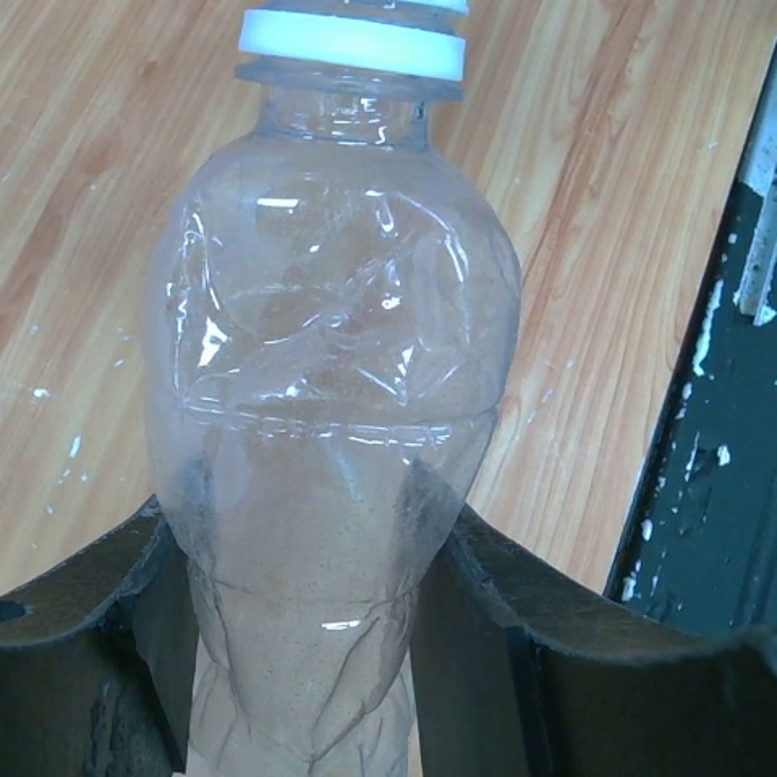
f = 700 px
Checking the white cap at pixel (345, 41) against the bottle at pixel (331, 324), the one nearer my gripper is the bottle.
